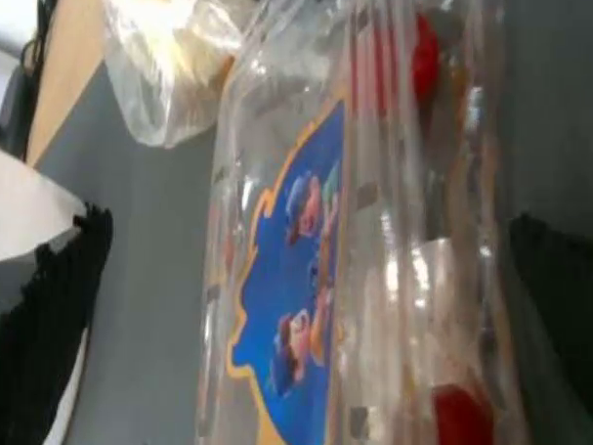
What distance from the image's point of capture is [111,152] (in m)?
0.38

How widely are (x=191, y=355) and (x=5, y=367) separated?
0.553 ft

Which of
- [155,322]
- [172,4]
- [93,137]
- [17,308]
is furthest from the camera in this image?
[93,137]

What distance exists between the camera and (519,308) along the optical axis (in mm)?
126

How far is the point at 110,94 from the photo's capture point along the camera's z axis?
40.9 cm

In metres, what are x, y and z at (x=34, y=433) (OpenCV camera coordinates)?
(-0.048, 0.029, 0.084)

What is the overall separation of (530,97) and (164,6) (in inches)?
6.51

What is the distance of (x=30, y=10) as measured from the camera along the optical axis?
81.3cm

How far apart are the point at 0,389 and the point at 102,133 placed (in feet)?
1.18

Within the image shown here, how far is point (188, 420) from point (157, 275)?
0.08m

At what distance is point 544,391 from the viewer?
0.390 ft

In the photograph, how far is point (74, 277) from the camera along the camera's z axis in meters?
0.10

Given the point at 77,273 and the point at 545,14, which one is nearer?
the point at 77,273

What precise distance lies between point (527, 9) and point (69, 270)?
135 mm

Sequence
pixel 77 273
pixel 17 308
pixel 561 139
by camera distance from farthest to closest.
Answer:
pixel 561 139, pixel 77 273, pixel 17 308

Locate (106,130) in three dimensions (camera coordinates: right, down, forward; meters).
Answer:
(-0.161, -0.059, 0.397)

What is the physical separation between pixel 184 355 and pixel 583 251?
7.58 inches

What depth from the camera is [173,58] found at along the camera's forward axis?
23.5cm

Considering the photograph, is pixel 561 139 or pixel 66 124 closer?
pixel 561 139

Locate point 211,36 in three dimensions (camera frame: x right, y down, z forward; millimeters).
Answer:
(-40, -65, 221)

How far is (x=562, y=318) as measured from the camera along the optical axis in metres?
0.10

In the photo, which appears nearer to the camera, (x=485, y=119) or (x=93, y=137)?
(x=485, y=119)

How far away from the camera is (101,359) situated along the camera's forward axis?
12.55 inches
